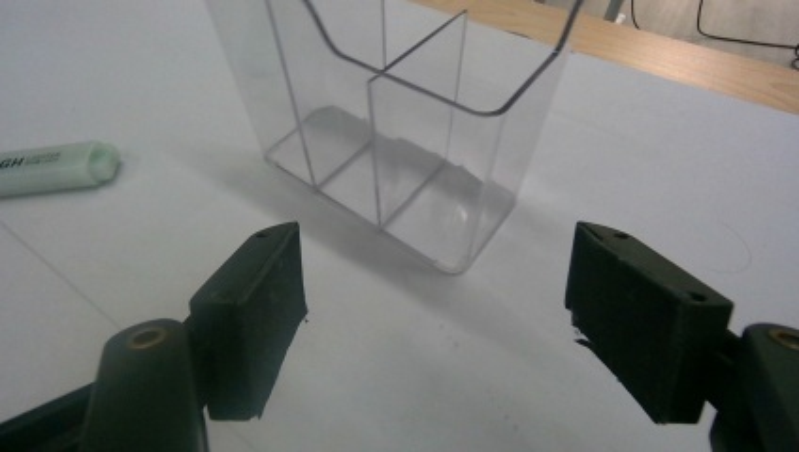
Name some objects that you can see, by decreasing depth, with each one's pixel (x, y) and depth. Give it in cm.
light green highlighter: [83, 164], 20.2 cm
clear plastic organizer: [417, 121], 13.0 cm

